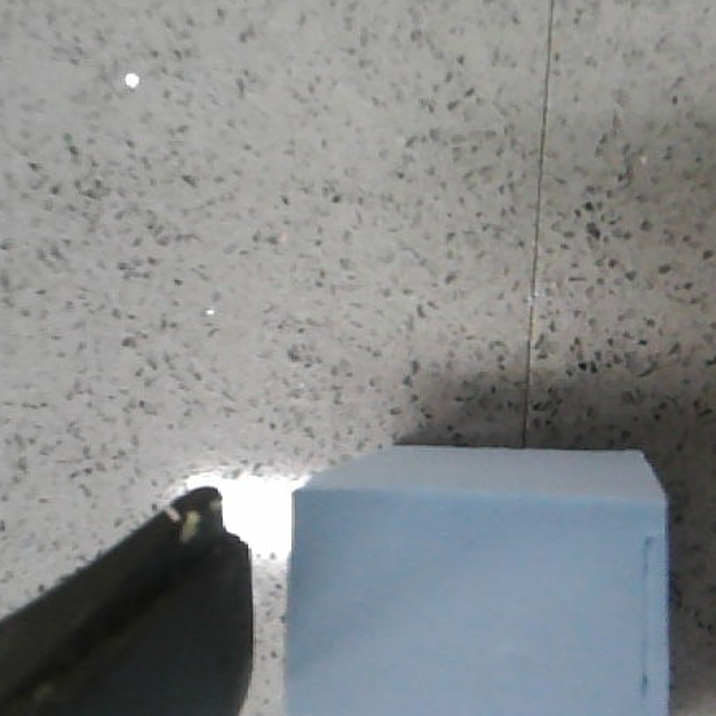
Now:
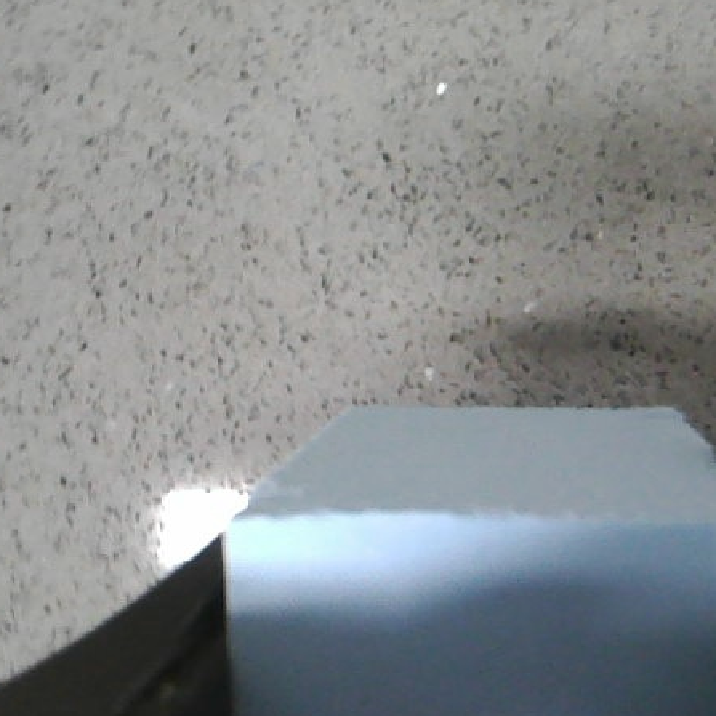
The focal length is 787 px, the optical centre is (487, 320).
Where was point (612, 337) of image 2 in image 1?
[291, 347]
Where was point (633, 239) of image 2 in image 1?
[318, 244]
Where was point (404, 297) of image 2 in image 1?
[81, 298]
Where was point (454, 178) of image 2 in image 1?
[139, 175]
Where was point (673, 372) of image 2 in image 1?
[351, 387]
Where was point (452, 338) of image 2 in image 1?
[127, 344]
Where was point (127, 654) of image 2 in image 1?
on the gripper
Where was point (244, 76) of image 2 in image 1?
out of view
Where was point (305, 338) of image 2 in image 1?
out of view
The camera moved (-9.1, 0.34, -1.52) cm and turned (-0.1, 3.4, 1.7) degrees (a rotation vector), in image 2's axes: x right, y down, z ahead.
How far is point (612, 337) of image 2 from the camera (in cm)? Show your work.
In image 1: (291, 347)
Lens distortion: small
Without the rotation = (291, 347) rotated by (0.1, -3.4, -1.7) degrees = (242, 353)
Parallax in x = 242 - 612 = -370 px
Pixels from centre = 242 - 487 = -245 px
Depth = (focal length * move right - pixels from centre * move ahead) / parallax = (787 * (-9.1) - (-245) * (-1.52)) / (-370) = (-7161.7 - 372.4) / (-370) = -7534.1 / (-370) = 20.4 cm
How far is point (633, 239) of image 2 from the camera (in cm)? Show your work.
In image 1: (318, 244)
Lens distortion: small
Without the rotation = (318, 244) rotated by (0.1, -3.4, -1.7) degrees = (266, 247)
Parallax in x = 266 - 633 = -367 px
Pixels from centre = 266 - 487 = -221 px
Depth = (focal length * move right - pixels from centre * move ahead) / parallax = (787 * (-9.1) - (-221) * (-1.52)) / (-367) = (-7161.7 - 335.92) / (-367) = -7497.62 / (-367) = 20.4 cm
